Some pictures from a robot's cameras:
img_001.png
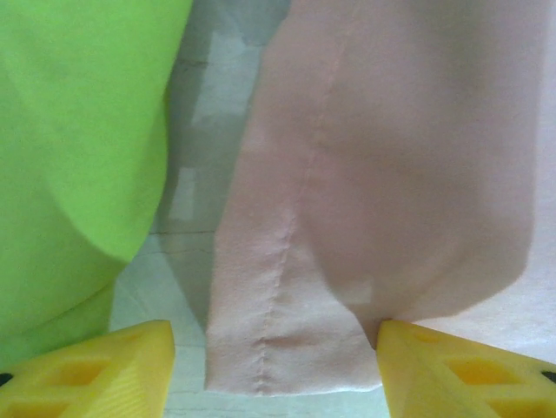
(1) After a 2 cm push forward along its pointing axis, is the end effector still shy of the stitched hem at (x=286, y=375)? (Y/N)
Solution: N
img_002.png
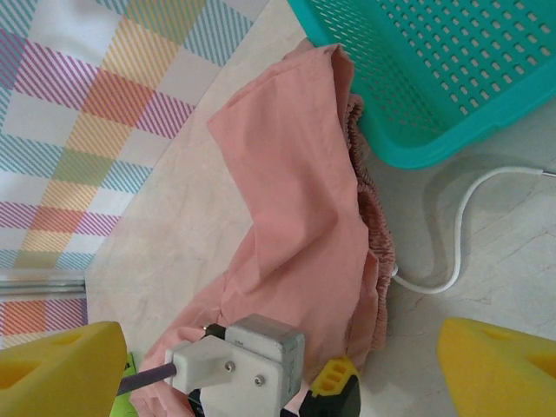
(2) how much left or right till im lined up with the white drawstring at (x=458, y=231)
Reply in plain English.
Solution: 15 cm right.
